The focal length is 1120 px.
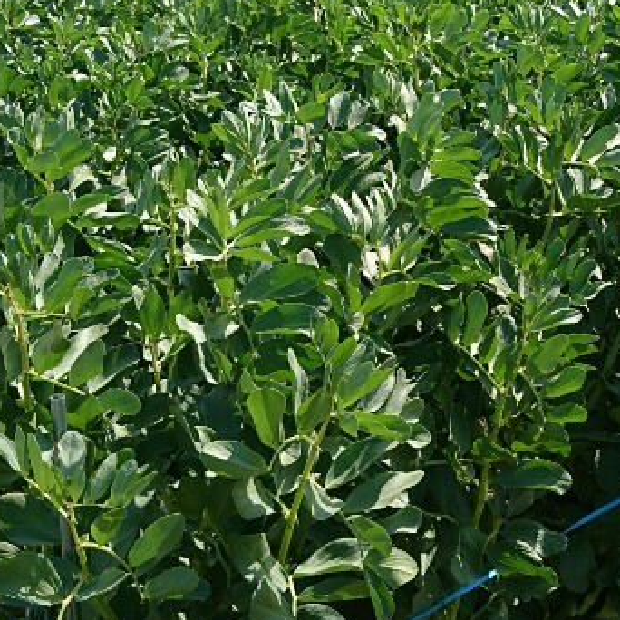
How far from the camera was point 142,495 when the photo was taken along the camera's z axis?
59.3 inches

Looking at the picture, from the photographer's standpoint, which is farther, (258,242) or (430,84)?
(430,84)

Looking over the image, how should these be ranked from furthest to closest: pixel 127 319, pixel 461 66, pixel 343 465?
pixel 461 66 > pixel 127 319 > pixel 343 465

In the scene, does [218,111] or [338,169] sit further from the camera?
[218,111]

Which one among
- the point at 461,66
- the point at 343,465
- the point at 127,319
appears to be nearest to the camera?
the point at 343,465

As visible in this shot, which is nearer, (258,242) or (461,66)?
(258,242)

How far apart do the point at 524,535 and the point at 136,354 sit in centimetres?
73

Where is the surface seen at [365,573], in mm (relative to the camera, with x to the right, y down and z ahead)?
(71, 330, 1448)

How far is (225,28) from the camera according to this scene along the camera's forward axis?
135 inches

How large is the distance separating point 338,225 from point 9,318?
1.73 ft

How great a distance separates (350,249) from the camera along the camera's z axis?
1.77 m

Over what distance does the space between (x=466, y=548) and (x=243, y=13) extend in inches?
92.4

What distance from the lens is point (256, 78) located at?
2.92m

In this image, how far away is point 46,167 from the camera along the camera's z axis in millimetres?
2083

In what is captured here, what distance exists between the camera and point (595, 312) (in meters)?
2.21

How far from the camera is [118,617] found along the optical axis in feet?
4.86

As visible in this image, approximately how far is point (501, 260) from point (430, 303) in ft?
0.48

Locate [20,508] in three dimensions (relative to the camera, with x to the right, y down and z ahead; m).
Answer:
(-0.33, 0.23, 1.36)

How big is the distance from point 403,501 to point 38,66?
83.6 inches

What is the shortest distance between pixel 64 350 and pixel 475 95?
5.28 feet

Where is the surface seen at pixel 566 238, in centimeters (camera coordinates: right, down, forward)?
(48, -13, 206)

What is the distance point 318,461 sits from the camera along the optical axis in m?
1.54

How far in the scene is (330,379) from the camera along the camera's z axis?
1.38 m
